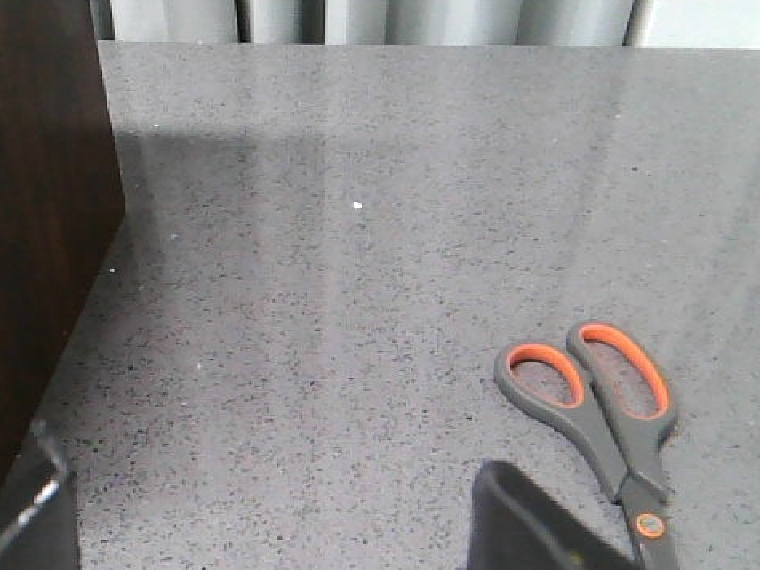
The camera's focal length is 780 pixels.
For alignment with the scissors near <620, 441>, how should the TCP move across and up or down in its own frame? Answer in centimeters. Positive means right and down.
[15.2, 11.0]

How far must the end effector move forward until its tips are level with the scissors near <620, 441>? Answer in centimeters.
20.4

